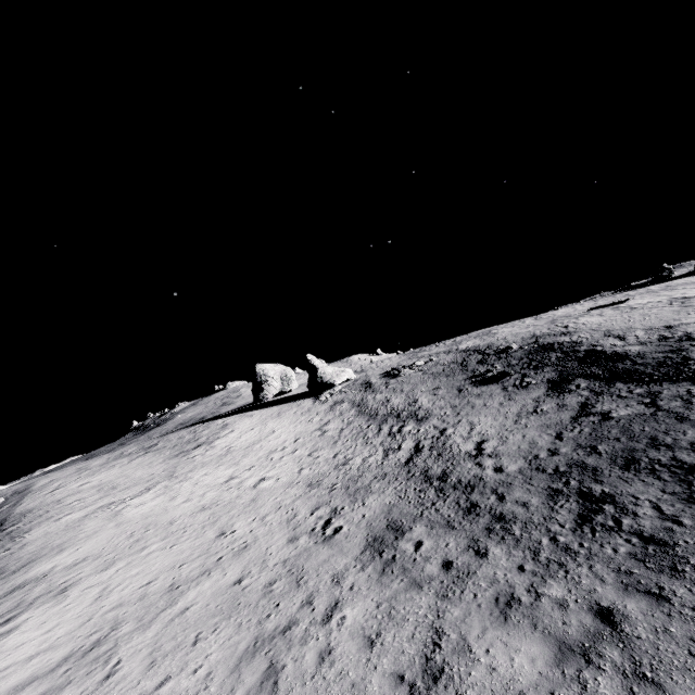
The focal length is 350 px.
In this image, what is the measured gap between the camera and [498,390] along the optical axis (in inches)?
1166

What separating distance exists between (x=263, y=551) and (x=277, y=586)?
3.44 metres

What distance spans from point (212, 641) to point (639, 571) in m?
10.5

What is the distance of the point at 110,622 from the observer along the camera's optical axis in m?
11.3

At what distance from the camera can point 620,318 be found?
36125 mm

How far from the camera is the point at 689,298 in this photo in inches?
1505

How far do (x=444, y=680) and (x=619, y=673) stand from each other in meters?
2.78

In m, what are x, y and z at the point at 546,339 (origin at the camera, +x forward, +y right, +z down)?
(37.97, 21.77, -0.89)

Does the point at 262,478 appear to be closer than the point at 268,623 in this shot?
No

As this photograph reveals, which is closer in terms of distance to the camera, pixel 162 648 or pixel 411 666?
pixel 411 666

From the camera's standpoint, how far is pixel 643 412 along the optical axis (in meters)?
16.4

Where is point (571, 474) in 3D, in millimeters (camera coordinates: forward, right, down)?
(13398, 8646, 4878)

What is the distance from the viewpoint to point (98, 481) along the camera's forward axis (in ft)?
101

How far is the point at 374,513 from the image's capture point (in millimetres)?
15828

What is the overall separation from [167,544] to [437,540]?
13.5 m

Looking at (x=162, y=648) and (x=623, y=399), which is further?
(x=623, y=399)

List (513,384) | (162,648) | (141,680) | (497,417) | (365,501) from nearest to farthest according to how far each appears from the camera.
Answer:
1. (141,680)
2. (162,648)
3. (365,501)
4. (497,417)
5. (513,384)

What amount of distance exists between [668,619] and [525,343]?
121 feet

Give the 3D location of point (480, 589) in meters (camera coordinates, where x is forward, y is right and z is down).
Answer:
(8.53, 3.27, 5.93)

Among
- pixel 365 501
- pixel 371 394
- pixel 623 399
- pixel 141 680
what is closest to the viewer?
pixel 141 680

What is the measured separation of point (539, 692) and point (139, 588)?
14025 millimetres

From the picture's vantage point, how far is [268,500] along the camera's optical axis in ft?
69.6

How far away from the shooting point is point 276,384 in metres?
57.9
